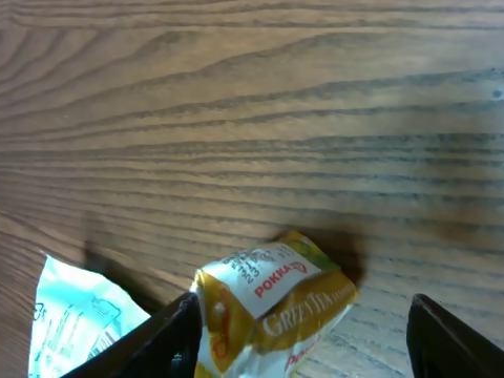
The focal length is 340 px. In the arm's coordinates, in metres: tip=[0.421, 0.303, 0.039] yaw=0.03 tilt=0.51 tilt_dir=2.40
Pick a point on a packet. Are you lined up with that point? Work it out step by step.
Packet: at (275, 306)
Spot straight below the gripper: (320, 292)
Error right in the picture ≈ -0.007 m
Error up in the picture ≈ 0.001 m
Picture right, in the arm's axes = (cos(yaw), sin(yaw)) = (cos(0.03), sin(0.03)) = (1.000, 0.030)
Picture up, in the arm's axes = (-sin(yaw), cos(yaw)) = (-0.030, 1.000)
Move = error right · picture right + error up · picture up = -0.007 · (1.000, 0.030) + 0.001 · (-0.030, 1.000) = (-0.007, 0.001) m
Goal = tip + move = (0.421, 0.303) + (-0.007, 0.001) = (0.414, 0.304) m
Length of the move = √((-0.007)² + 0.001²) = 0.007 m
Lined up (within 0.02 m)? 0.007 < 0.02, so yes
